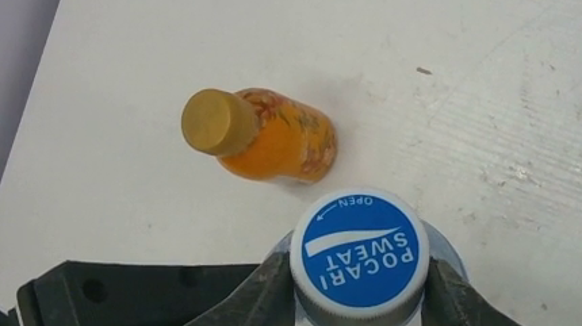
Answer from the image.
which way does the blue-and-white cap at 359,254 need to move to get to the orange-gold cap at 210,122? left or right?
left
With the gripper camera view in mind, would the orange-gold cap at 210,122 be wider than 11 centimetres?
No
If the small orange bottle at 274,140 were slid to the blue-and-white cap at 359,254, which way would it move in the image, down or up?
down
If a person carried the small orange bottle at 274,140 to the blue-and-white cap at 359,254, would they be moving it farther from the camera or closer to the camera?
closer
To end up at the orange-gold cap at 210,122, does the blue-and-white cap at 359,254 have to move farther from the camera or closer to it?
farther
